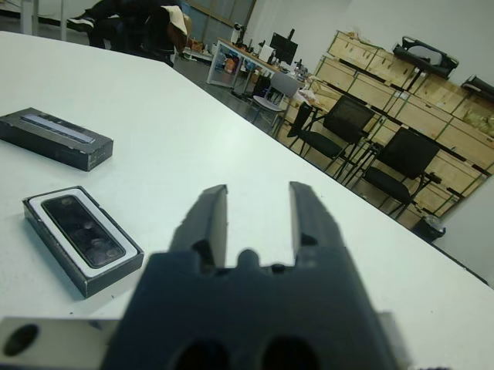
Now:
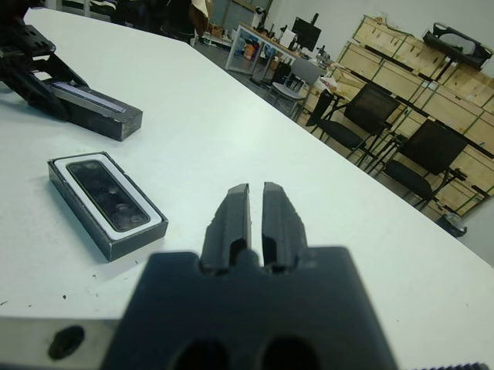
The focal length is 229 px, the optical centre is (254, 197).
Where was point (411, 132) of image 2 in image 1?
[387, 140]
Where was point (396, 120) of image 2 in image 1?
[372, 129]
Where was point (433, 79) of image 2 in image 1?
[404, 89]
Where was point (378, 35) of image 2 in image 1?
[351, 49]
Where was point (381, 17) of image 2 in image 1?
[353, 32]
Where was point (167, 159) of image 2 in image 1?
[144, 186]
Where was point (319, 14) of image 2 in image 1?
[295, 29]
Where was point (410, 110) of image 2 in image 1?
[384, 119]
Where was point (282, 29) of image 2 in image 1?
[261, 44]
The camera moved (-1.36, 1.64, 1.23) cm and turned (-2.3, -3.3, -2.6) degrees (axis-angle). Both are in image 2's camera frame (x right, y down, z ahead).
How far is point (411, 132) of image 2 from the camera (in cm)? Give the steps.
Match in image 1: (387, 140)
Lens distortion: small
Corrected for the turn = (387, 140) rotated by (2.3, 3.3, 2.6) degrees = (410, 135)
Disparity in y = 135 - 132 = 3 px, too small to triangulate
Estimated depth ≈ 235.6 cm
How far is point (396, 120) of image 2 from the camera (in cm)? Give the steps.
Match in image 1: (372, 129)
Lens distortion: small
Corrected for the turn = (372, 129) rotated by (2.3, 3.3, 2.6) degrees = (394, 122)
Disparity in x = 394 - 396 = -2 px, too small to triangulate
Estimated depth ≈ 244.1 cm
